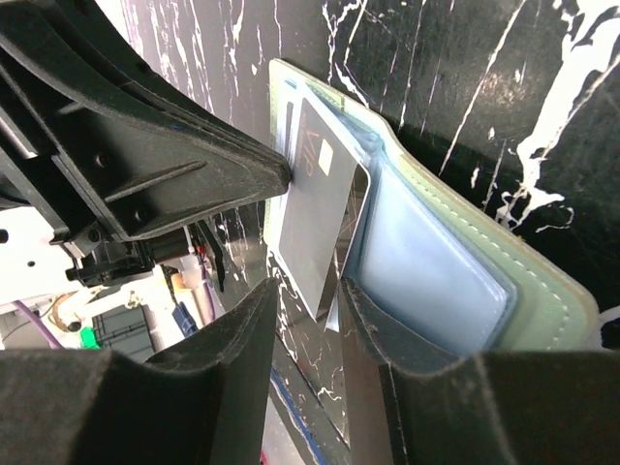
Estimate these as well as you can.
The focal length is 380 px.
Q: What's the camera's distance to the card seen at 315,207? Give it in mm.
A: about 156 mm
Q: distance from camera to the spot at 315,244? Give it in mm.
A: about 163 mm
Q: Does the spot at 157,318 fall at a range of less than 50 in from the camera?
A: nope
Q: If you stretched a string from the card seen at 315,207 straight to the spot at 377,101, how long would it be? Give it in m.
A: about 0.051 m
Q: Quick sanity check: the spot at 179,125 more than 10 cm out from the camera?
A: yep
